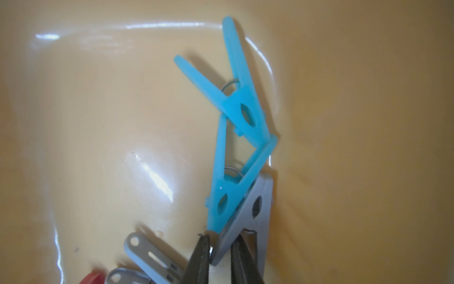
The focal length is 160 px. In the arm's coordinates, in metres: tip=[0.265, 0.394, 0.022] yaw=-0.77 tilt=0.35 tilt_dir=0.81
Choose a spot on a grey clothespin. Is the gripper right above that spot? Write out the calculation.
Grey clothespin: pixel (255, 208)
Spot straight below the gripper: (221, 241)
Gap right in the picture ≈ 0.019 m
Gap up in the picture ≈ 0.021 m
Picture right, in the arm's axes = (cos(yaw), sin(yaw)) = (cos(-0.77), sin(-0.77)) = (0.718, -0.696)
Picture up, in the arm's axes = (-sin(yaw), cos(yaw)) = (0.696, 0.718)
Move = gap right × picture right + gap up × picture up = 0.019 × (0.718, -0.696) + 0.021 × (0.696, 0.718) = (0.028, 0.002) m
Goal = tip + move = (0.265, 0.394) + (0.028, 0.002) = (0.293, 0.396) m
Distance to move = √(0.028² + 0.002²) = 0.028 m
Lined up (within 0.02 m)? 0.028 ≥ 0.02, so no
